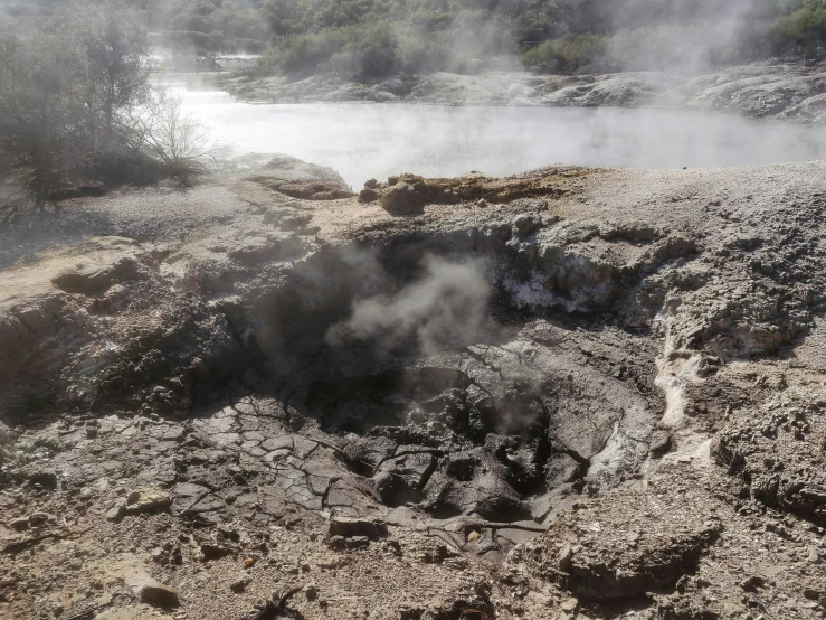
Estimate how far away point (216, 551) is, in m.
3.809
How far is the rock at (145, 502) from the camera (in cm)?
421.5
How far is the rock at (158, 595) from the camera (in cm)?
332.0
